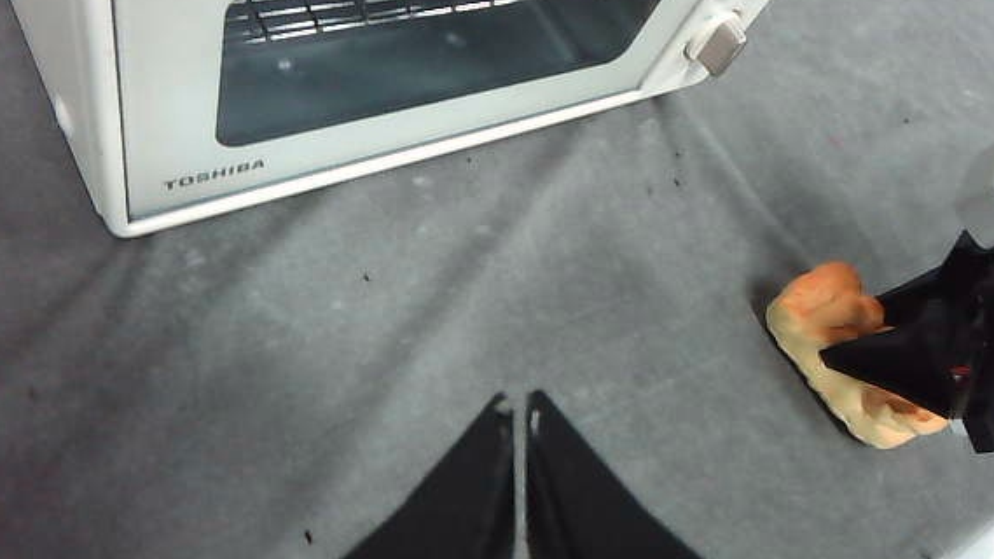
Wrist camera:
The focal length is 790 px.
* **the golden-orange bread seen at (x=820, y=311) horizontal offset from tool tip:** 0.164 metres to the right
* **gripper advance to level with the golden-orange bread seen at (x=820, y=311):** 0.278 metres
